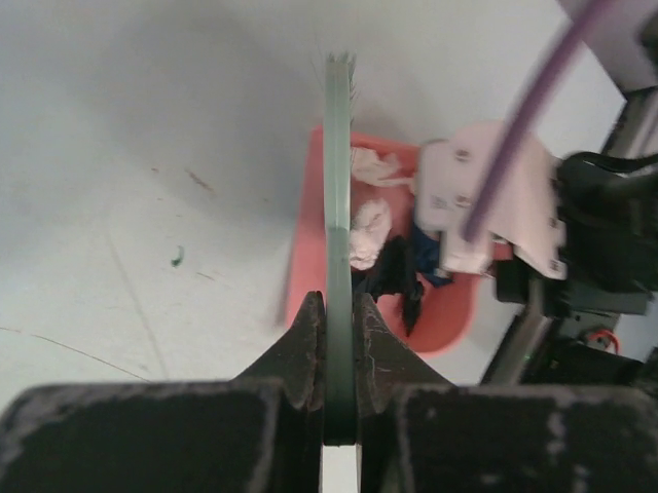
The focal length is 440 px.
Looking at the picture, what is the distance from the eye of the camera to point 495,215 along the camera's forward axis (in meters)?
0.168

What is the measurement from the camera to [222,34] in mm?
264

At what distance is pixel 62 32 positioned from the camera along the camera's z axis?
0.760 ft

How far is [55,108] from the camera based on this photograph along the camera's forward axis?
0.761 feet

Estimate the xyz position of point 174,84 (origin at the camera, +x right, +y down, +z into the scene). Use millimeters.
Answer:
(-87, -92, 254)

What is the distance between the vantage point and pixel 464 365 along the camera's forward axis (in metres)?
0.351

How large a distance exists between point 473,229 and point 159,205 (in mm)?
179

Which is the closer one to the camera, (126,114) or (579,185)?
(579,185)

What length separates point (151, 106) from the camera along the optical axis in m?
0.250

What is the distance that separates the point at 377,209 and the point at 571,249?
0.133 metres

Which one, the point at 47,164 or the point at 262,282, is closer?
the point at 47,164

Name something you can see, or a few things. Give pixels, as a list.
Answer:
- brush (339,185)

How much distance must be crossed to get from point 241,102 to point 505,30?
9.08 inches

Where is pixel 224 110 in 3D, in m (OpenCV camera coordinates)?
(-0.062, -0.081, 0.266)

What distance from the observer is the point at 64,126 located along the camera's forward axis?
0.768 feet

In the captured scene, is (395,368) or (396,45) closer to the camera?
(395,368)

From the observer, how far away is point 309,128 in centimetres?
28.9

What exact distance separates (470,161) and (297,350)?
0.403ft
